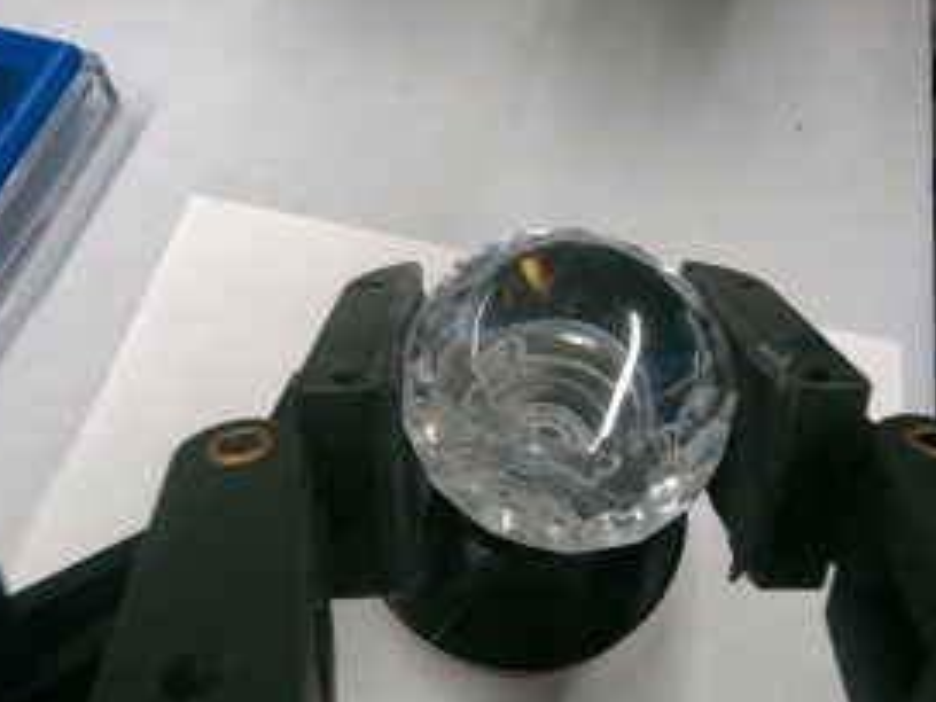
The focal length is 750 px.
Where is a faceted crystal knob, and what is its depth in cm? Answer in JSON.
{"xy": [569, 390], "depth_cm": 8.5}
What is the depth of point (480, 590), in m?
0.11
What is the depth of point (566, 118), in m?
0.17
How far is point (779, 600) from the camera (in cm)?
13.0
